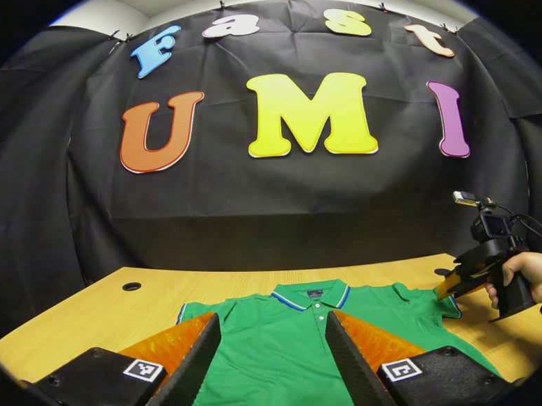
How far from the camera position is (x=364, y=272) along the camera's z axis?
501mm

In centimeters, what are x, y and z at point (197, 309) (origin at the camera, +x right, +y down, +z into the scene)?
(-14.0, 22.3, 35.6)

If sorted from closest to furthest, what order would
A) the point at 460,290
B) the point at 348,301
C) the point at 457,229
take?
the point at 460,290 → the point at 348,301 → the point at 457,229

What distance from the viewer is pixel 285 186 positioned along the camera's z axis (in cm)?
55.7

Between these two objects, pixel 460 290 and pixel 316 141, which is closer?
pixel 460 290

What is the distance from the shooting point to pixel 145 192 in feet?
1.923

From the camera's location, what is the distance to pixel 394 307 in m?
0.306

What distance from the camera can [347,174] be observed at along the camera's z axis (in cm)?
54.1

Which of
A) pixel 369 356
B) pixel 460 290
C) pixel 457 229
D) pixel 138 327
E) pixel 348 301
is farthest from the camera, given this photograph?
pixel 457 229

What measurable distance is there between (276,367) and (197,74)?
0.880m

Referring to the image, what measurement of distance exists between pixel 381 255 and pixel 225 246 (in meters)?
0.436

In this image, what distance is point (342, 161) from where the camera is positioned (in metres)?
0.546

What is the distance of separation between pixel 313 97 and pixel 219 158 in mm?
326

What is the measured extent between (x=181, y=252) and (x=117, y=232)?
249mm

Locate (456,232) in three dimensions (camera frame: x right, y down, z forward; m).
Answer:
(0.580, 0.084, 0.514)

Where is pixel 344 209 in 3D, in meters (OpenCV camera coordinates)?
(0.186, 0.016, 0.541)

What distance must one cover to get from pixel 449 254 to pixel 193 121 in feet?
3.057

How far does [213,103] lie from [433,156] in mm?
653

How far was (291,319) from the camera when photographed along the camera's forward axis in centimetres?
31.3

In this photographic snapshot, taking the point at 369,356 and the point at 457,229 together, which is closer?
the point at 369,356

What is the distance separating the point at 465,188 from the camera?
0.482 meters

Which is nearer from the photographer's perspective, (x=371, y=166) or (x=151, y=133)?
(x=371, y=166)

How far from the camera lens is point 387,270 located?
19.44 inches
